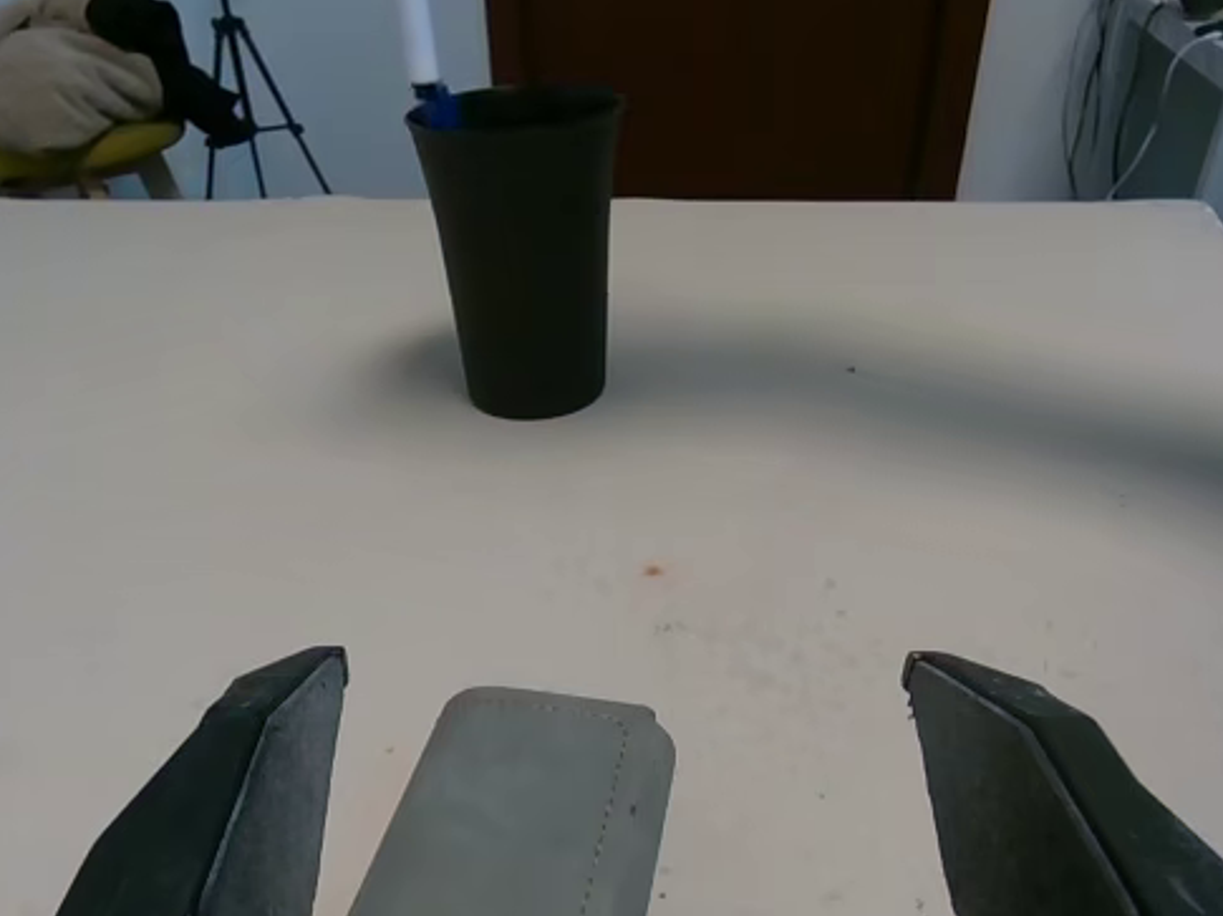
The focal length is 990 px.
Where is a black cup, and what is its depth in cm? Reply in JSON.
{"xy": [518, 177], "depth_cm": 34.0}
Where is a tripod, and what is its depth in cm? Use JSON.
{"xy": [233, 34], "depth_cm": 196.5}
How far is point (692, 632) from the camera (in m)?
0.290
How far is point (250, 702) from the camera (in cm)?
10.1
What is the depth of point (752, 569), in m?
0.313
